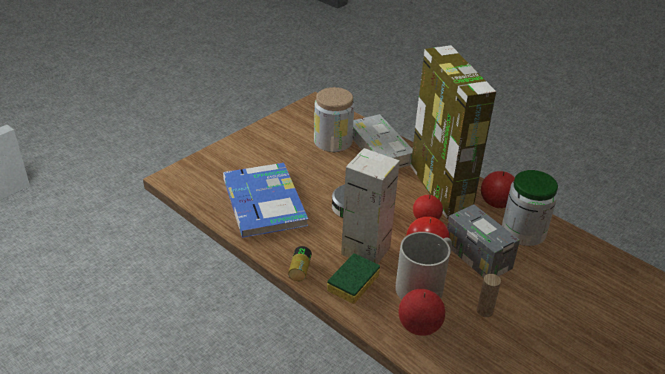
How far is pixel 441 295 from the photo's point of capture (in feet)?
4.278

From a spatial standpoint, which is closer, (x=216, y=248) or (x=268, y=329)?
(x=268, y=329)

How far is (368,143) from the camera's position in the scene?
1626mm

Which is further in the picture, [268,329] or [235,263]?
[235,263]

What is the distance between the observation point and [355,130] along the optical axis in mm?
1671

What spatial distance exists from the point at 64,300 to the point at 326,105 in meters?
1.352

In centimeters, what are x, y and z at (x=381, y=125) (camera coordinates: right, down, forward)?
(11.3, -14.3, 168.5)

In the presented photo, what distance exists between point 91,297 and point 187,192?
1.118m

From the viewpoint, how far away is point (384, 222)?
1.317 m

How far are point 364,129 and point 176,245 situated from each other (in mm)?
1234

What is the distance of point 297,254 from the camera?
1.338 m

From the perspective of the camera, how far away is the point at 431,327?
1.197 meters

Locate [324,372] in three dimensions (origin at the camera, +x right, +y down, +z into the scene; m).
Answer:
(-0.024, 0.572, 2.234)

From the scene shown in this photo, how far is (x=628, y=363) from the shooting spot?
3.940ft

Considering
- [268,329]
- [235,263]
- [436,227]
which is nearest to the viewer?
[436,227]

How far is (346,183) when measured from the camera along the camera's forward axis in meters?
1.278

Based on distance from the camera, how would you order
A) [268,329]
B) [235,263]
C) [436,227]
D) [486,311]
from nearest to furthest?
[486,311] → [436,227] → [268,329] → [235,263]

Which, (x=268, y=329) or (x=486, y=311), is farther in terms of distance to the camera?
(x=268, y=329)

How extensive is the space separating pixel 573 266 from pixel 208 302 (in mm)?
1403

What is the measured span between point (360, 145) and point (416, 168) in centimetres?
15.4

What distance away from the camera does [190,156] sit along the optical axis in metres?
1.623

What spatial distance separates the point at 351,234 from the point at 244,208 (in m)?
0.245

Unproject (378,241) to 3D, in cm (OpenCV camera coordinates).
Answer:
(8.4, 10.0, 132.4)
